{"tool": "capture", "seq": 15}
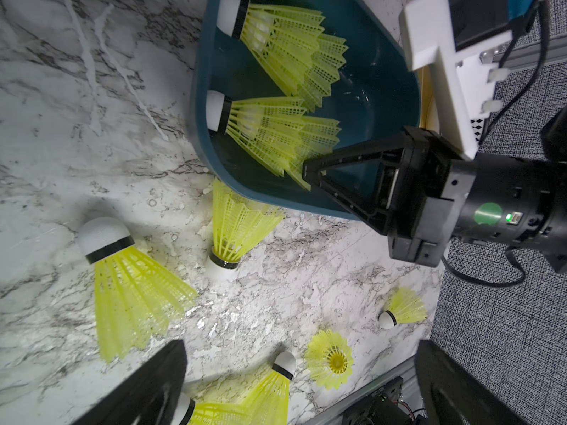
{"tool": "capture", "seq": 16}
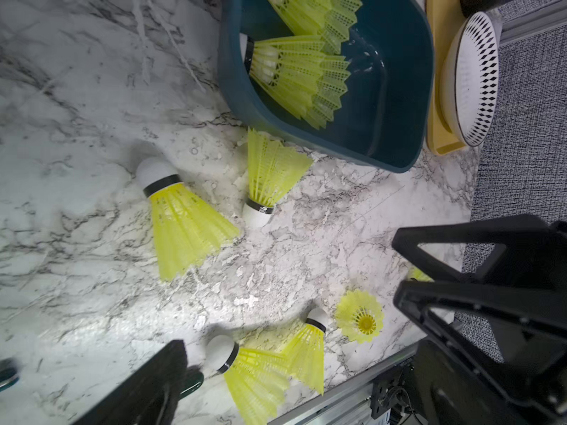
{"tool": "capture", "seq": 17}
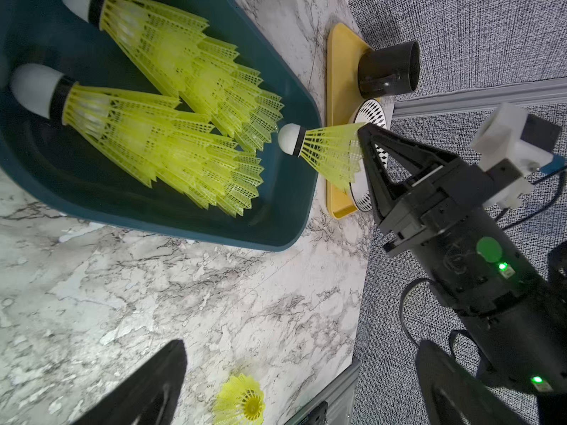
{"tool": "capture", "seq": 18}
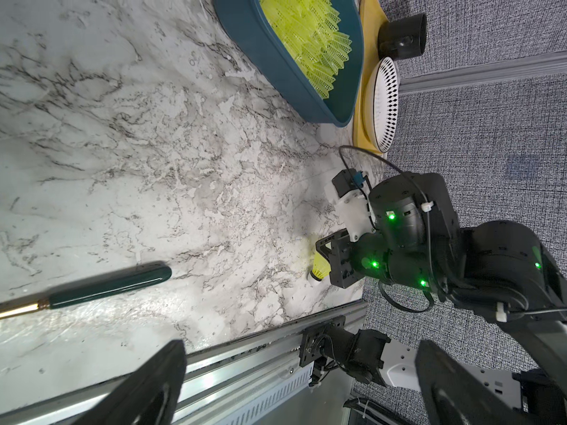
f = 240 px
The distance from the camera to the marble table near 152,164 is 0.218 meters.
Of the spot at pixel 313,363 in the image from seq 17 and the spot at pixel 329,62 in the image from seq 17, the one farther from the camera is the spot at pixel 313,363 in the image from seq 17.
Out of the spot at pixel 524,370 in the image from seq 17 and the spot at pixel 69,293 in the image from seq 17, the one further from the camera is the spot at pixel 69,293 in the image from seq 17.
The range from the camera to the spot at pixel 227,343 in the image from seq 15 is 0.244 meters.
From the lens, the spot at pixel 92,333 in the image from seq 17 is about 0.189 meters away.
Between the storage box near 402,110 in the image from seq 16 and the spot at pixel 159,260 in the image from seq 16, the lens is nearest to the spot at pixel 159,260 in the image from seq 16.
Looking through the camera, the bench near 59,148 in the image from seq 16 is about 0.157 meters away.
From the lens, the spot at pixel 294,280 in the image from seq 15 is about 0.283 meters away.
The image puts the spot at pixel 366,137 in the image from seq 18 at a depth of 0.586 meters.
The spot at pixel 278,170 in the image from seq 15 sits 0.200 meters from the camera.
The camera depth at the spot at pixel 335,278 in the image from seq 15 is 0.328 meters.
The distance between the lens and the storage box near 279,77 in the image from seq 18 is 0.285 meters.
